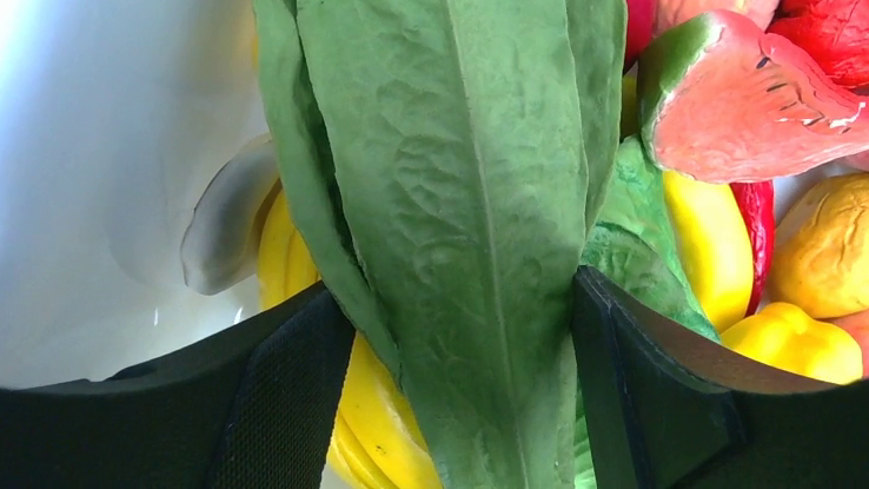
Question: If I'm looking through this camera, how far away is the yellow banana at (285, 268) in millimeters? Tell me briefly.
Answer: It's about 159 mm away.

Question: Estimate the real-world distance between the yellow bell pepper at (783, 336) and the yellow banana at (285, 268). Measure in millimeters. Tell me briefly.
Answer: Looks like 202 mm.

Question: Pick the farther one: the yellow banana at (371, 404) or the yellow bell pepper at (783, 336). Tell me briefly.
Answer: The yellow bell pepper, by depth.

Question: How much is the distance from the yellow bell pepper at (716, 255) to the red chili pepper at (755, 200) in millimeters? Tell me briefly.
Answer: ~35 mm

